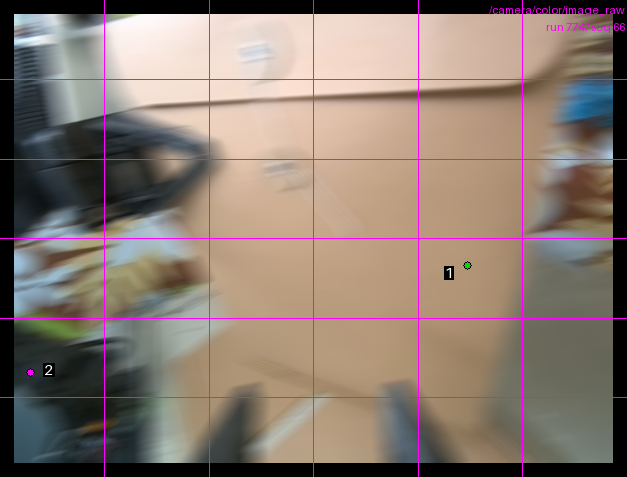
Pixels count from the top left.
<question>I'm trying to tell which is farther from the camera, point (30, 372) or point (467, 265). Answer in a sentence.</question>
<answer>Between point (467, 265) and point (30, 372), the one that lies farther from the camera is point (30, 372).</answer>
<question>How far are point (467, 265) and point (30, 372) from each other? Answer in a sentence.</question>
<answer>The distance separating point (467, 265) and point (30, 372) is roughly 21.5 inches.</answer>
